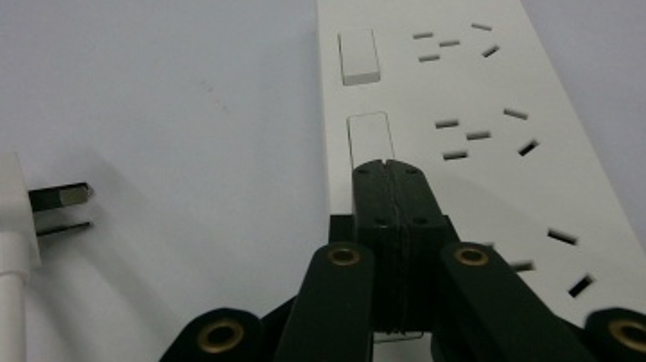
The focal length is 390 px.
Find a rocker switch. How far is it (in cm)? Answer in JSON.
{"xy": [372, 137], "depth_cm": 13.2}
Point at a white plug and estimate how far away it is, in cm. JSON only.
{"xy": [2, 199], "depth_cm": 12.2}
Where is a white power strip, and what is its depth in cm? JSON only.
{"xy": [472, 106], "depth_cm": 13.4}
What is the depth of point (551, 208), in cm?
11.2
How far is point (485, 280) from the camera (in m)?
0.06
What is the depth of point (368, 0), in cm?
16.8
